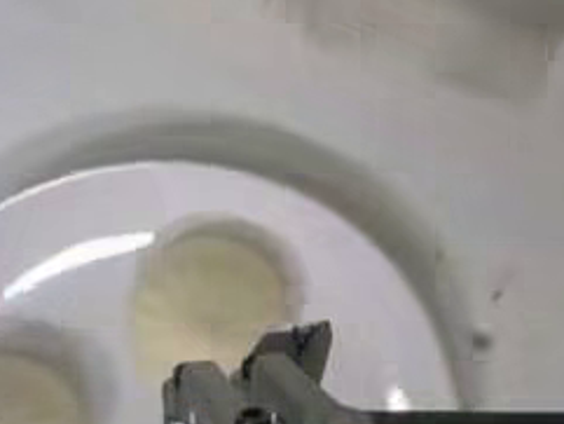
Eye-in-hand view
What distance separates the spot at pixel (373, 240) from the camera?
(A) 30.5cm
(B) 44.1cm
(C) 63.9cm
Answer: (B) 44.1cm
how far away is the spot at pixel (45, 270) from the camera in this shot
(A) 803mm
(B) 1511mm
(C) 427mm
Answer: (C) 427mm
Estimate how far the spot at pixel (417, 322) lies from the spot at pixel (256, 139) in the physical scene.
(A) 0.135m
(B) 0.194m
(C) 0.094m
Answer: (A) 0.135m
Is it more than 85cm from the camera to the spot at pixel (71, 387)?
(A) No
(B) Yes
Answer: (A) No
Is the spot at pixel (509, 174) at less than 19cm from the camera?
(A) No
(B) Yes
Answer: (A) No
